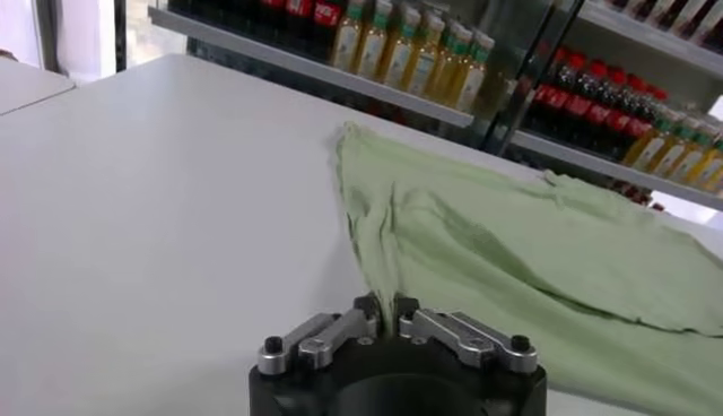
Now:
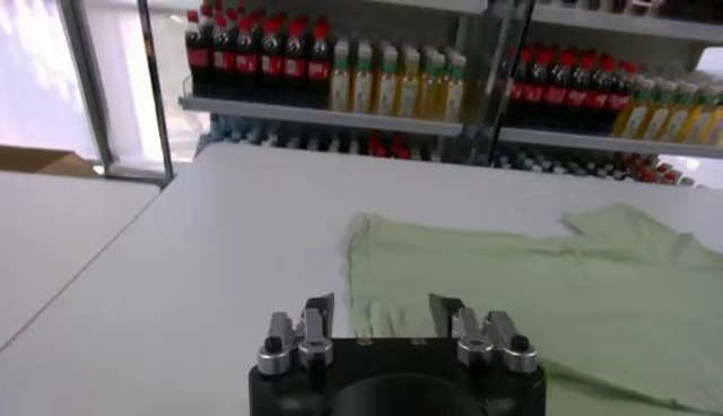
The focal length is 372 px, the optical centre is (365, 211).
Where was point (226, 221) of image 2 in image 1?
[166, 148]
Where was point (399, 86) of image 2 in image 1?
[414, 55]
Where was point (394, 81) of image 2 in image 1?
[410, 49]
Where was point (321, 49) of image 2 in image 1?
out of view
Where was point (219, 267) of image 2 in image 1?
[132, 218]
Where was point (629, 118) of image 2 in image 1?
[645, 148]
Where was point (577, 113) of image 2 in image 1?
[595, 131]
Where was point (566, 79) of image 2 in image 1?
[593, 91]
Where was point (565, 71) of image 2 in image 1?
[594, 82]
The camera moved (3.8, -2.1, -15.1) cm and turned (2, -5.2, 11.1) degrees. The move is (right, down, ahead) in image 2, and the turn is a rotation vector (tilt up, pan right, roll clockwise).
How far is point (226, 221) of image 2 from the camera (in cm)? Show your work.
Same point in image 1: (166, 148)
Lens distortion: small
Corrected for the turn = (166, 148) rotated by (-2, 5.2, -11.1) degrees = (201, 198)
Shift in x = 201 - 226 = -25 px
Pixels from centre = 201 - 365 = -164 px
Depth = (focal length × move right - pixels from centre × move ahead) / shift = (372 × 3.8 - (-164) × (-15.1)) / (-25) = (1413.6 - 2476.4) / (-25) = -1062.8 / (-25) = 42.5 cm
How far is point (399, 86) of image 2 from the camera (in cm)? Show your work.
Same point in image 1: (414, 55)
Lens distortion: small
Corrected for the turn = (414, 55) rotated by (-2, 5.2, -11.1) degrees = (418, 58)
Shift in y = 58 - 86 = -28 px
Pixels from centre = 58 - 211 = -153 px
Depth = (focal length × move down - pixels from centre × move ahead) / shift = (372 × (-2.1) - (-153) × (-15.1)) / (-28) = (-781.2 - 2310.3) / (-28) = -3091.5 / (-28) = 110.4 cm
